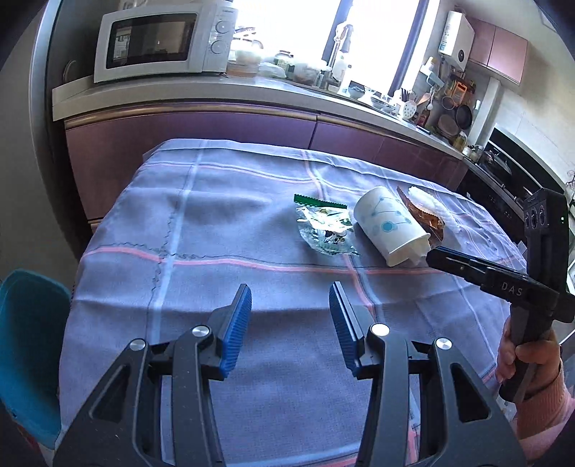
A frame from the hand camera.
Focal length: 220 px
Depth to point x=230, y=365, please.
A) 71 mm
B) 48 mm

A

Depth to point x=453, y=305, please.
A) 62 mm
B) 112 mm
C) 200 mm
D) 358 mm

C

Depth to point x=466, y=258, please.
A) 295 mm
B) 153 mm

B

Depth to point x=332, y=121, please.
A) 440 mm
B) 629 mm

B

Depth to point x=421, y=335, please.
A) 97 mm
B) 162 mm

B

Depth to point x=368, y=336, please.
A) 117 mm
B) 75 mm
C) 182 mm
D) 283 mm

B

